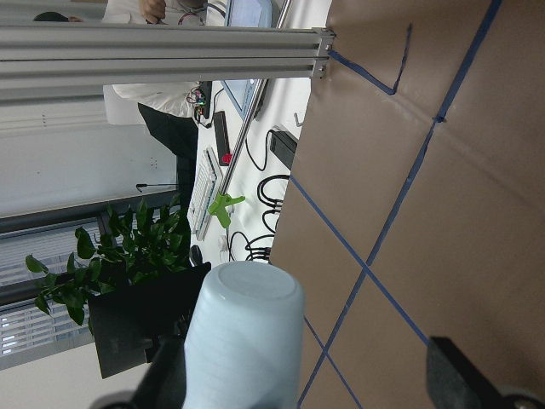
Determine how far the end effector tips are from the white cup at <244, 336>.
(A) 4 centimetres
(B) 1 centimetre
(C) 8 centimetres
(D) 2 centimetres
A

